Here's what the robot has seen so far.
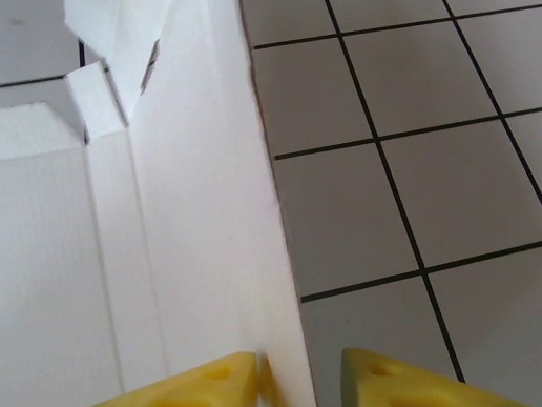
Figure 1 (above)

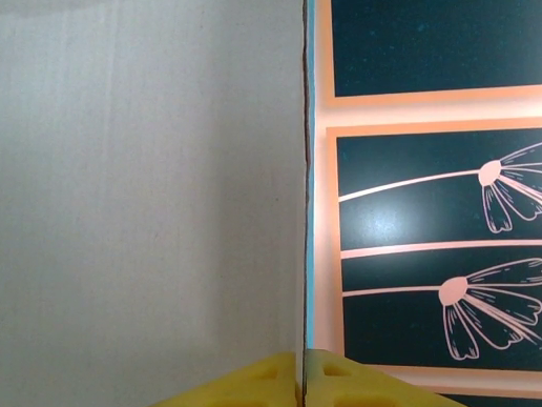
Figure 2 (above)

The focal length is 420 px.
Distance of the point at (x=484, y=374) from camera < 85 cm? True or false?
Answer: True
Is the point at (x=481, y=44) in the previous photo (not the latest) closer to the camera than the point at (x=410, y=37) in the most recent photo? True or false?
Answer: True
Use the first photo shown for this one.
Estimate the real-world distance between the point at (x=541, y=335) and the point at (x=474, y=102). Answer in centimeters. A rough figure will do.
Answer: 17
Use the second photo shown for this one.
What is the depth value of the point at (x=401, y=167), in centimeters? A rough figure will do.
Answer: 46
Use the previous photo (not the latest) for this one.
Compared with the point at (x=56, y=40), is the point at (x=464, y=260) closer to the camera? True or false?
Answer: True
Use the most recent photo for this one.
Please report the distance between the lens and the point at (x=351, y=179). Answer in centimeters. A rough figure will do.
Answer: 47
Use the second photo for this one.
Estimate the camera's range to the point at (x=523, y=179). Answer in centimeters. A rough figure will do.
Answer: 44
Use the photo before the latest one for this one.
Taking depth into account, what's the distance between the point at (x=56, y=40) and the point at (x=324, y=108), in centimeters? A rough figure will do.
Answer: 21
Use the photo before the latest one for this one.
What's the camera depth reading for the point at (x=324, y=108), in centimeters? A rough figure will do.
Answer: 31
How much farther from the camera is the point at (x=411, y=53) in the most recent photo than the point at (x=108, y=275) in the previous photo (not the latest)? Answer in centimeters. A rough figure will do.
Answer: 17
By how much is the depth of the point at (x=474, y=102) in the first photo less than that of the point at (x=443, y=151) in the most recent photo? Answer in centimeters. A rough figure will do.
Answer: 13
